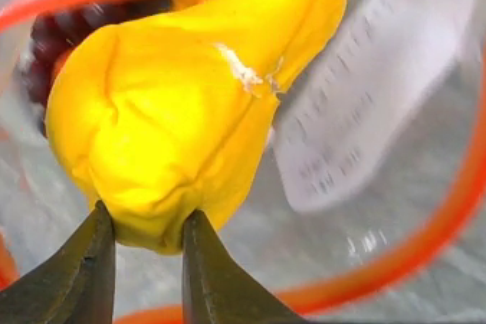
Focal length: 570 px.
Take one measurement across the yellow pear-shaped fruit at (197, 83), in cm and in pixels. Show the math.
Actual size ≈ 4.9 cm
Endpoints: (98, 30), (270, 123)
Size in pixels = √((270 − 98)² + (123 − 30)²) = 196 px
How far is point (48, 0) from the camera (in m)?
0.107
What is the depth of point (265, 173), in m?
0.315
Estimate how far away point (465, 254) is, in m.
0.276
